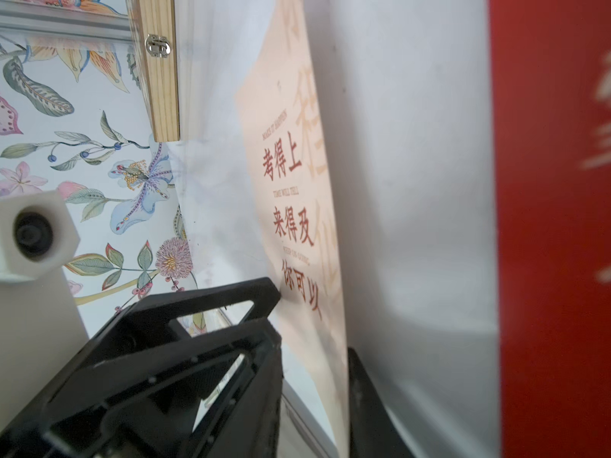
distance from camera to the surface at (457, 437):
6.6 cm.
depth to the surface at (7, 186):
45.8 cm.
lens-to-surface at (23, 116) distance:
46.0 cm.
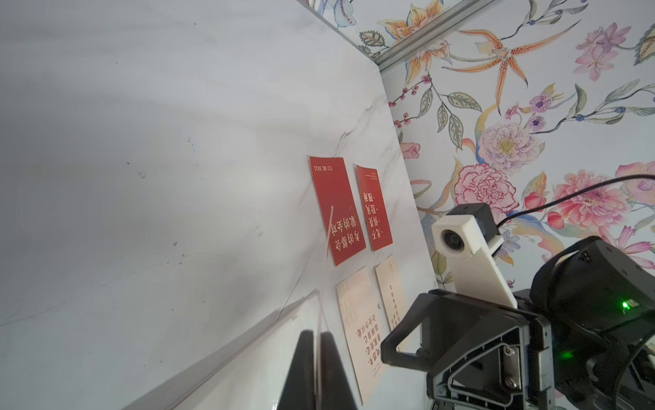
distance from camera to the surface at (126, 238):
16.5 cm.
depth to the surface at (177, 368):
17.1 cm.
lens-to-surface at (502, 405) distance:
17.1 cm.
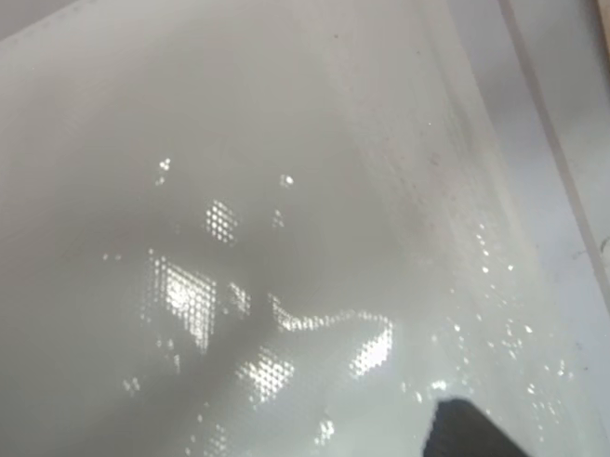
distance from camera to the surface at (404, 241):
16.0 cm.
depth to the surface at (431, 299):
16.7 cm.
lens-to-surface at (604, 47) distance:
19.1 cm.
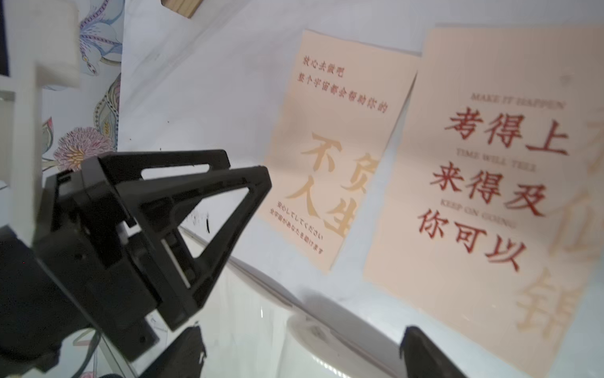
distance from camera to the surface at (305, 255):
20.4 cm.
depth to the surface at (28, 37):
9.1 cm.
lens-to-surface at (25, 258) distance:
10.4 cm.
